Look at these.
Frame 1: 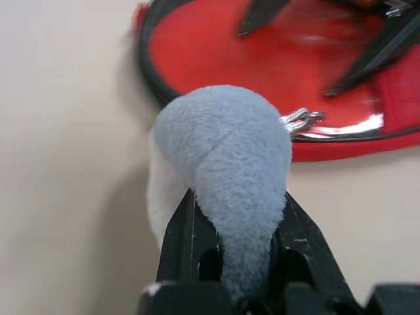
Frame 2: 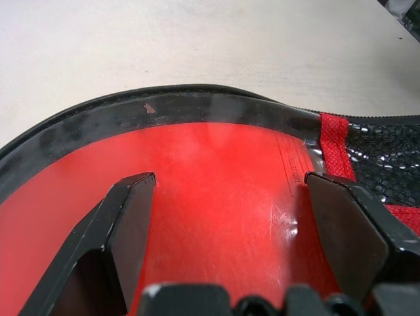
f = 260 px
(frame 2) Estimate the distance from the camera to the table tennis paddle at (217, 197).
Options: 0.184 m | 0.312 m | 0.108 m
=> 0.108 m
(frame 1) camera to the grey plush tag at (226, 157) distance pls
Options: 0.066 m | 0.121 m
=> 0.066 m
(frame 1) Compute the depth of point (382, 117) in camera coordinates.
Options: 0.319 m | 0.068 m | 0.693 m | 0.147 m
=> 0.147 m
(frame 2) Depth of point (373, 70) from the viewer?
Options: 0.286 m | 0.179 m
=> 0.179 m
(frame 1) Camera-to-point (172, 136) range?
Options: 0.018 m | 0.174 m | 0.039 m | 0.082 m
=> 0.082 m
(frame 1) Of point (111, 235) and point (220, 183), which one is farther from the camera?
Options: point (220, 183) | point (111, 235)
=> point (111, 235)
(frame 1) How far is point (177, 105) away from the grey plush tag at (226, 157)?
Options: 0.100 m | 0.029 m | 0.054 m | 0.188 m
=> 0.029 m
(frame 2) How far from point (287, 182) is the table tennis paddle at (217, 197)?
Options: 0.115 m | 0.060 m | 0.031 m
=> 0.031 m
